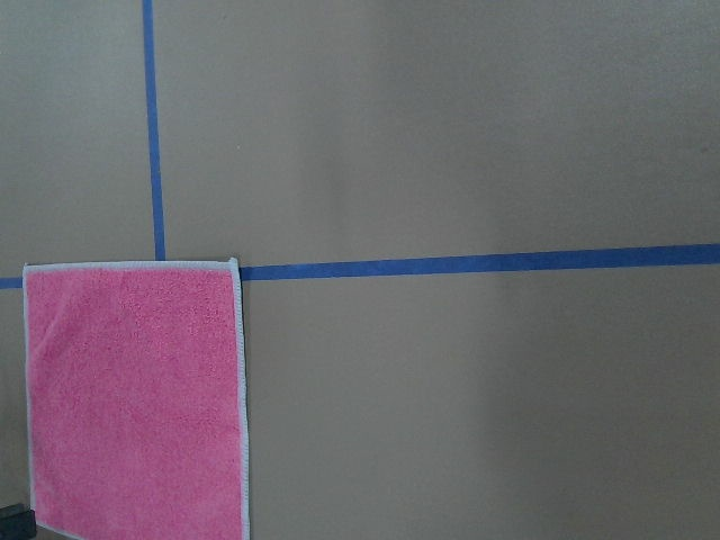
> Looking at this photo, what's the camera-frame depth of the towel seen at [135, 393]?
About 41.9 centimetres.
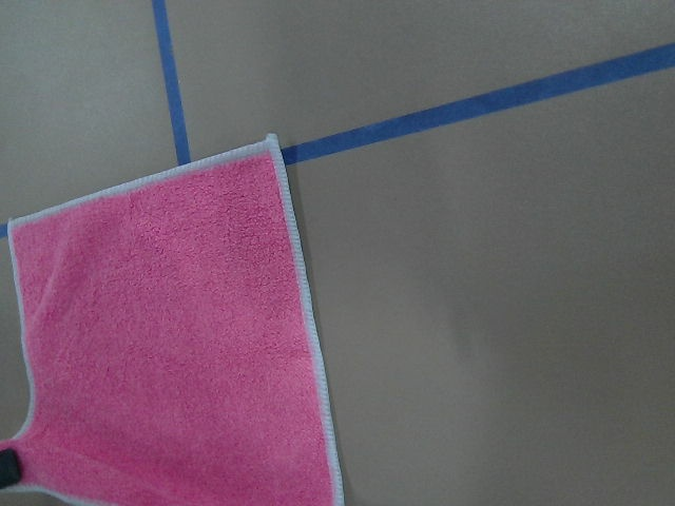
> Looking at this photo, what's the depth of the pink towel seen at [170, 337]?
About 31.2 centimetres.
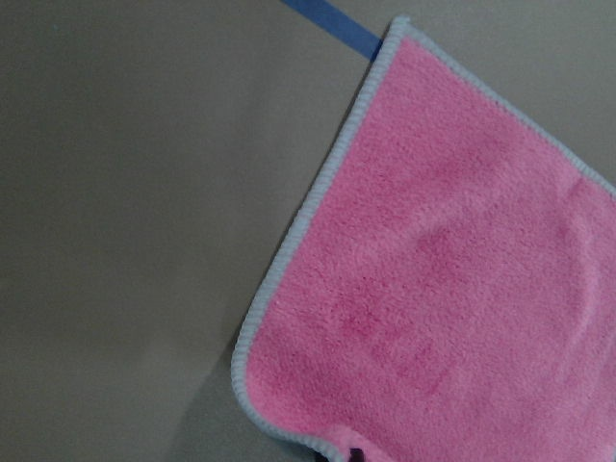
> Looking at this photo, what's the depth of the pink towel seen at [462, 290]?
About 21.4 centimetres.
